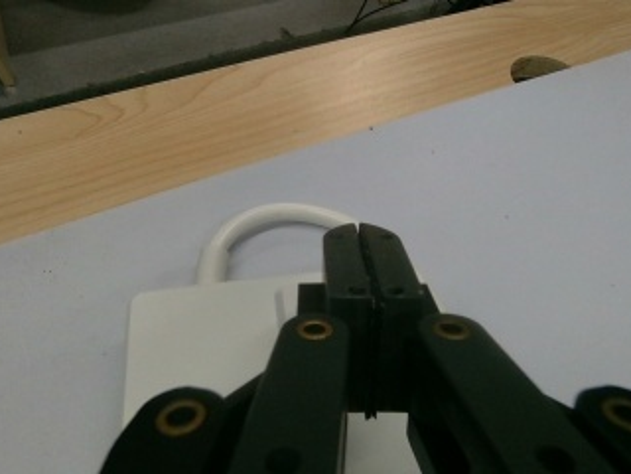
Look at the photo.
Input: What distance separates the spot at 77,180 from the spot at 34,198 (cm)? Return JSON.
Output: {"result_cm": 2.0}
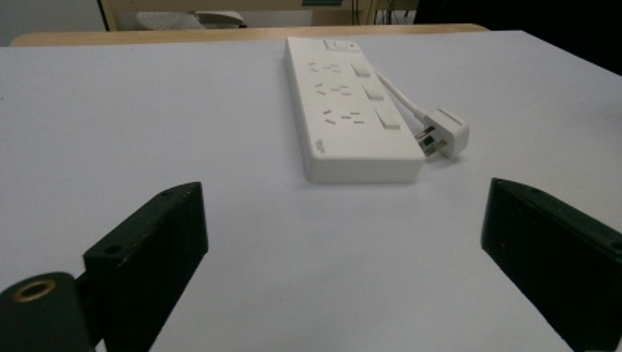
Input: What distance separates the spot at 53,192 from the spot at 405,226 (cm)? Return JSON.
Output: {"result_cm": 22.7}
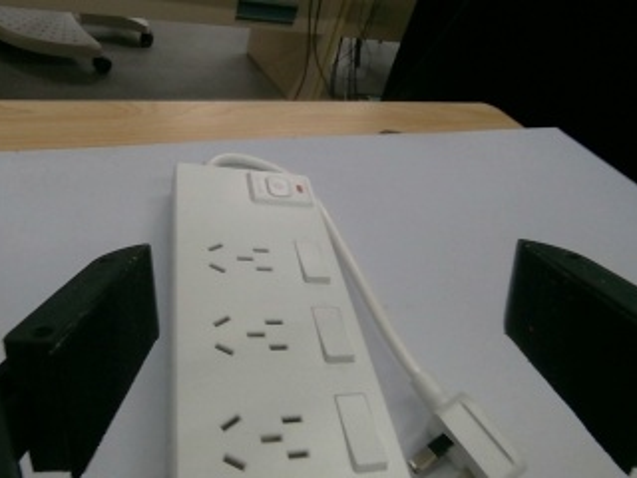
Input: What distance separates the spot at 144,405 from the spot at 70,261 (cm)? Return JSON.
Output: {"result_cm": 8.7}
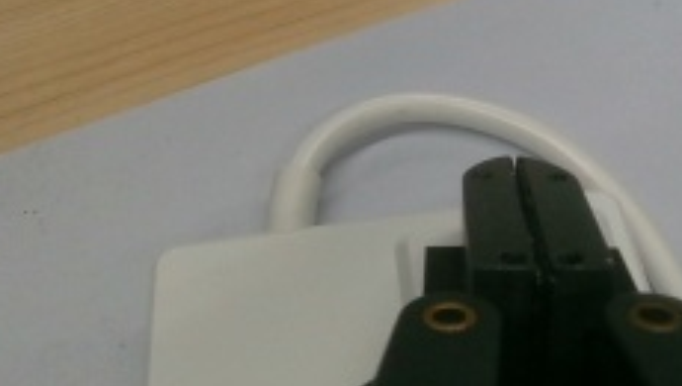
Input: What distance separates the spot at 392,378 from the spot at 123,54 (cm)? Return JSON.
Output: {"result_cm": 16.9}
